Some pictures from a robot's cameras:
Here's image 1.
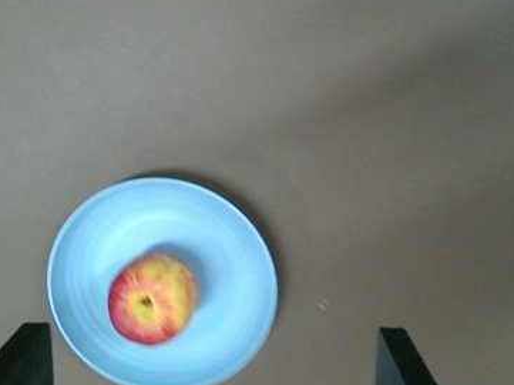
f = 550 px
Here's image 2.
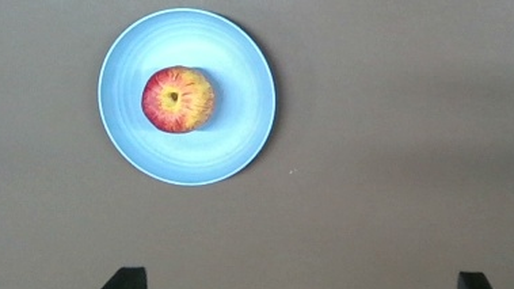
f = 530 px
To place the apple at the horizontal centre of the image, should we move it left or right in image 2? Right
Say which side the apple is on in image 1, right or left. Left
